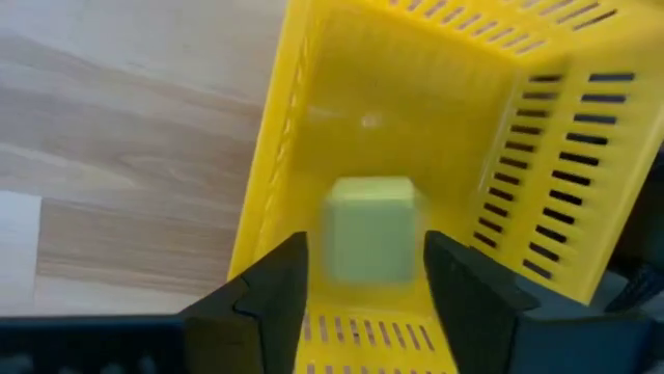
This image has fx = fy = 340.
Prompt: To be horizontally centred in the wrist-camera photo, does the yellow bin at (540,114) need to move right or left?
Response: Left.

Prompt: Where is the yellow-green block at (370,229) relative to the yellow bin at (540,114) in the image, left or right?
Response: Left.

Prompt: For the gripper to move toward the yellow bin at (540,114), is the correct image-space direction up or down?
Response: Up.

Prompt: Which vertical direction in the frame gets the yellow bin at (540,114) over to the yellow-green block at (370,229)?
Response: Down.

Prompt: Would the fingertips end up short of the yellow bin at (540,114) if the gripper moved forward exactly 2.5 centimeters? Write 1 for yes and 0 for no.
Response: 1

